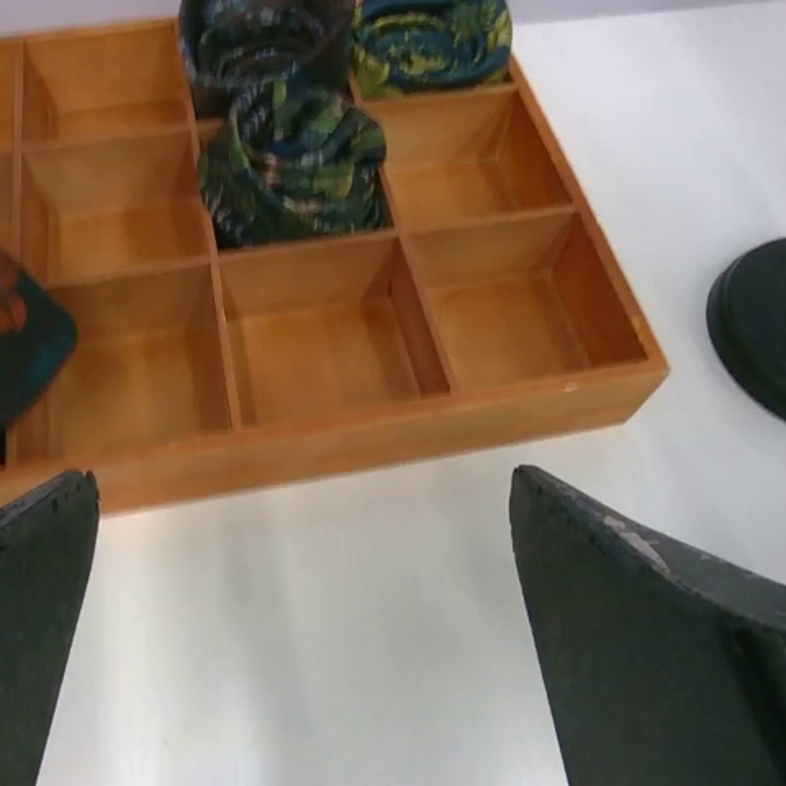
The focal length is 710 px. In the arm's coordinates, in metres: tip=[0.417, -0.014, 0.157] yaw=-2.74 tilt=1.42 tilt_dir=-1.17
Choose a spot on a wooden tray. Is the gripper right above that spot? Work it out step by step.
Wooden tray: pixel (436, 336)
Going straight down, the gripper lands at: (314, 635)
Offset right in the image: about 0.052 m
Offset up in the image: about 0.108 m
Image right, in the arm's axes = (cos(yaw), sin(yaw)) = (cos(-2.74), sin(-2.74)) = (-0.920, -0.391)
Image up, in the arm's axes = (-sin(yaw), cos(yaw)) = (0.391, -0.920)
Move = offset right * image right + offset up * image up = 0.052 * (-0.920, -0.391) + 0.108 * (0.391, -0.920) = (-0.006, -0.120) m
New position = tip + move = (0.417, -0.014) + (-0.006, -0.120) = (0.411, -0.134) m
Distance to move = sqrt((-0.006)^2 + (-0.120)^2) = 0.120 m
Lined up (within 0.02 m)? 0.120 >= 0.02, so no
